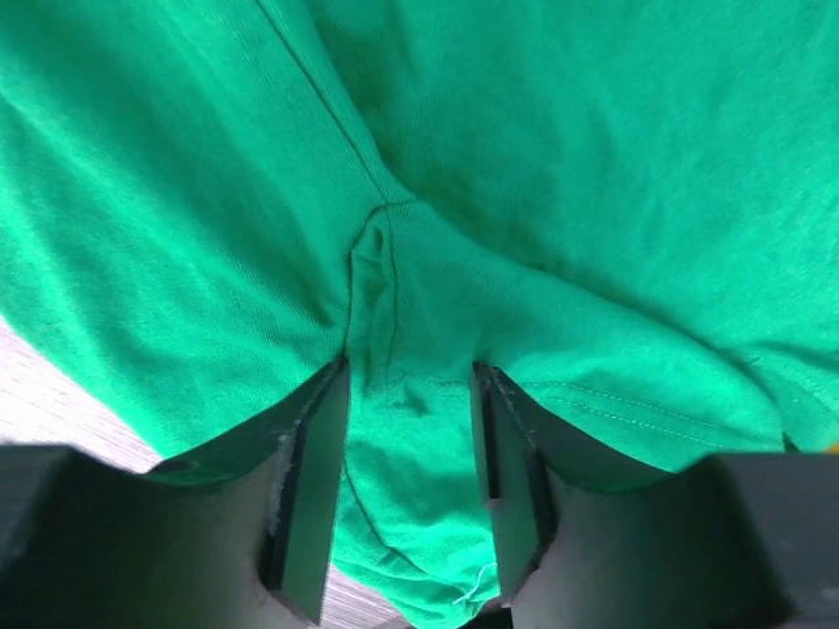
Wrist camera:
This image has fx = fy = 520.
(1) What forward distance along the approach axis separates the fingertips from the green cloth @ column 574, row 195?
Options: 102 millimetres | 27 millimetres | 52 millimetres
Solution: 27 millimetres
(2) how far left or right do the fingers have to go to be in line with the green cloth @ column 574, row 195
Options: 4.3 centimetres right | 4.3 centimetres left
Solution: 4.3 centimetres right
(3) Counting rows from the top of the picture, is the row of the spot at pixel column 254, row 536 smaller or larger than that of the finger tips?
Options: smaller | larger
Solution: larger
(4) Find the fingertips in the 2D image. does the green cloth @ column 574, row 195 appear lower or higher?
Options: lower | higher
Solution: higher
